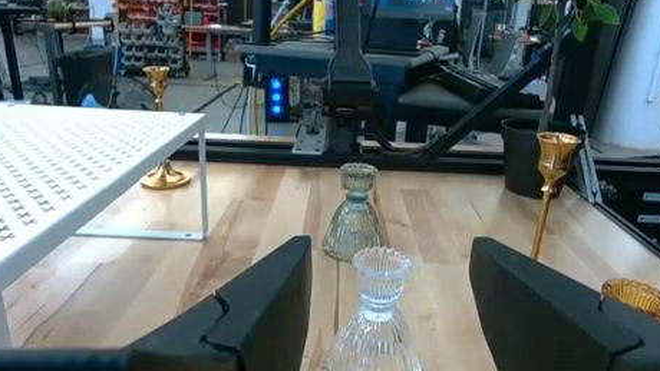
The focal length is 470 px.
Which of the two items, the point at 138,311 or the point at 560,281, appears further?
the point at 138,311

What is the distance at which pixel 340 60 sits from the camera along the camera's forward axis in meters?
0.689

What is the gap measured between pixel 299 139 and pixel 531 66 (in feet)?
1.373

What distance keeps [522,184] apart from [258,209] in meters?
0.411

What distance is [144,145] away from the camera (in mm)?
376

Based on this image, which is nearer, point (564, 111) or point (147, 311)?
point (147, 311)

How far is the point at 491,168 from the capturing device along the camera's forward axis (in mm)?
799

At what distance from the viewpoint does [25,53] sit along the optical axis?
13.206ft

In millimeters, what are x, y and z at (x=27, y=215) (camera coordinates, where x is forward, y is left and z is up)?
(249, 158, -16)

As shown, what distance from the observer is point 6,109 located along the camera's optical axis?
469 mm

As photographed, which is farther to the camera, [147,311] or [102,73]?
[102,73]

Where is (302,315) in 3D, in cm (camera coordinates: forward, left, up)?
(9.4, 0.5, -2.6)

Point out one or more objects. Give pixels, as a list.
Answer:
- clear glass holder (373,328)

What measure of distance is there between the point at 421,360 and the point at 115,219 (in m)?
0.398

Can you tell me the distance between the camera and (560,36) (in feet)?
2.308

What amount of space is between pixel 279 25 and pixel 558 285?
1307 millimetres

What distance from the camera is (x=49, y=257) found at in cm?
48.7

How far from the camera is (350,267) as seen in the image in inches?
19.47
